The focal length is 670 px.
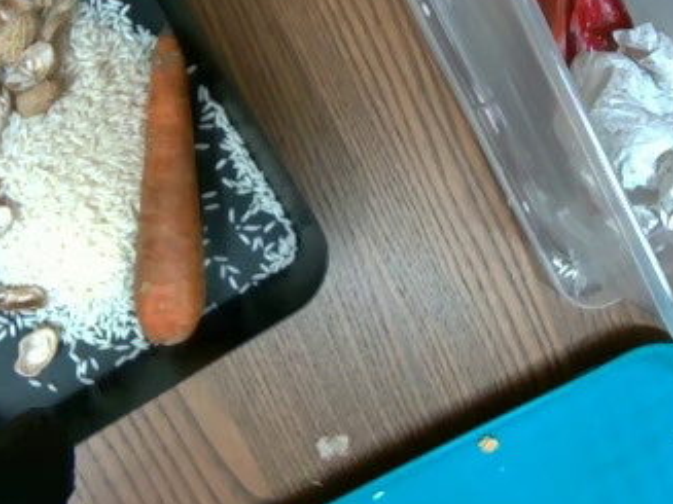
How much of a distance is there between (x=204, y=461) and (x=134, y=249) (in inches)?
4.18

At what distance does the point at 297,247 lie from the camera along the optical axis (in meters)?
0.308

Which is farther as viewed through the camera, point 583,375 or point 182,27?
point 583,375

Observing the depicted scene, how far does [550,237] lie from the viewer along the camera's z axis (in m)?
0.324

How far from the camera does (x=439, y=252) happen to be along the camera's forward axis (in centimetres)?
32.0

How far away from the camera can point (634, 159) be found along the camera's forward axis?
0.245 meters

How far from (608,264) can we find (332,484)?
17.2 centimetres

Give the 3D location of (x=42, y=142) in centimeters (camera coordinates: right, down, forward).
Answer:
(-11.7, -4.4, 27.6)

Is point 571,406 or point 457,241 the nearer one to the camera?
point 457,241

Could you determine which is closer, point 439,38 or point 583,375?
point 439,38

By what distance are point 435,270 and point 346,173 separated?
64 millimetres

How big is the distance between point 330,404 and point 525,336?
4.05 inches

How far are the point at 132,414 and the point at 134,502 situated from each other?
0.043m

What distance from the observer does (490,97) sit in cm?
30.4

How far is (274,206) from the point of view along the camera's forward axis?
30.3 centimetres

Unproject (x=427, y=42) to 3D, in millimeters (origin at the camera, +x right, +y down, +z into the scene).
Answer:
(42, -97, 301)

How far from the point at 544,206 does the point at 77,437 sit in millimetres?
235

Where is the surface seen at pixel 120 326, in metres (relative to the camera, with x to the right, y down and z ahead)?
(-0.092, 0.031, 0.299)

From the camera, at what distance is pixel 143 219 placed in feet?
0.915

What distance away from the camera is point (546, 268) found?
32.8 cm

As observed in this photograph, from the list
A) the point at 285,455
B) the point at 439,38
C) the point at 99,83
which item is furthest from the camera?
the point at 285,455

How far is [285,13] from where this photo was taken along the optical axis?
11.40 inches

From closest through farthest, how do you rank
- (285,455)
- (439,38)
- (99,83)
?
1. (99,83)
2. (439,38)
3. (285,455)
